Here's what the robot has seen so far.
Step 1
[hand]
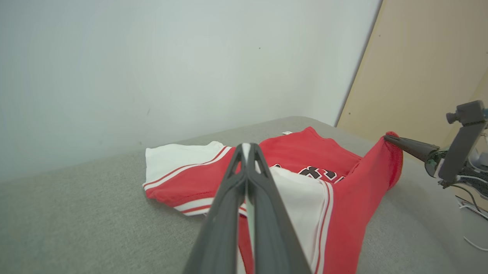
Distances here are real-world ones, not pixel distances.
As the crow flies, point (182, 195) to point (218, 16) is 0.53 metres.
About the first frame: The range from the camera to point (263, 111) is 0.84 metres.
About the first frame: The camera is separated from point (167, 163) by 0.30 metres.
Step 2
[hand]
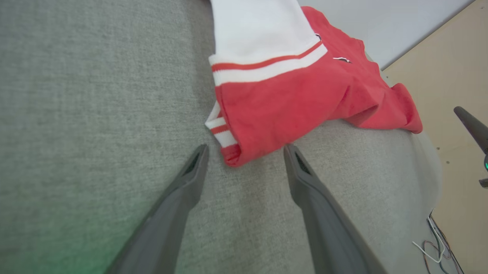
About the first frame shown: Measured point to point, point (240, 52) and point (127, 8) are 0.34 metres apart.
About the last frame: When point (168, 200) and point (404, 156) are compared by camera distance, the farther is point (404, 156).
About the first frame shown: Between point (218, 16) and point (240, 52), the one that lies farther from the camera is point (240, 52).
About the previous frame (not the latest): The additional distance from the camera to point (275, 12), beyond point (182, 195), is 0.45 metres.
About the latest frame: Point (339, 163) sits 0.17 metres from the camera.
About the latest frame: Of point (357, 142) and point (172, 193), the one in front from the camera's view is point (172, 193).
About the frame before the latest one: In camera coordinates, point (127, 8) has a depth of 0.40 metres.
